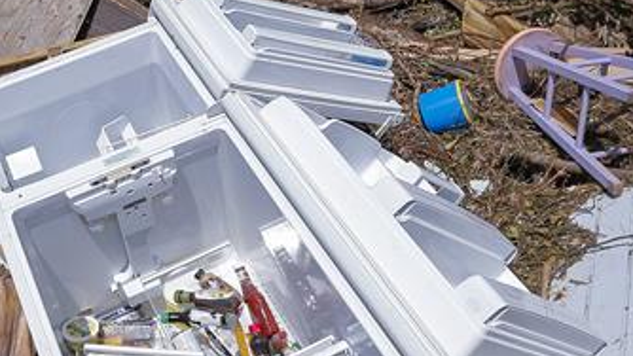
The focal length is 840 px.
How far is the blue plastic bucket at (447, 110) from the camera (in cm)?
389.8
